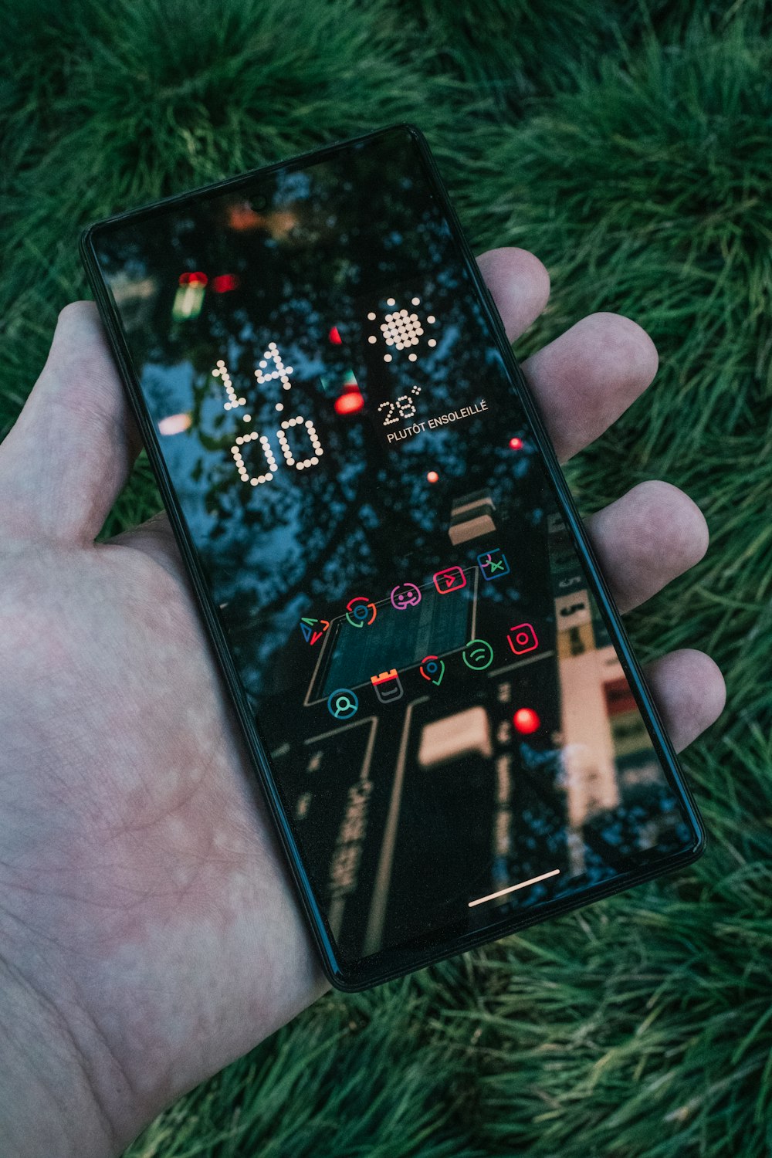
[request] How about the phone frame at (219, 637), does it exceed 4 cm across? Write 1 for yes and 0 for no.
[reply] 1
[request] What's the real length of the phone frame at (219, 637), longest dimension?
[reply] 15.3 cm.
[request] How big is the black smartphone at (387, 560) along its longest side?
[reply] 15.5 cm.
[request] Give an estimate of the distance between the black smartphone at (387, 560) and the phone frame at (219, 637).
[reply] 3.6 cm.
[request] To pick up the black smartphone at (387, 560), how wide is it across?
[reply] 7.4 cm.
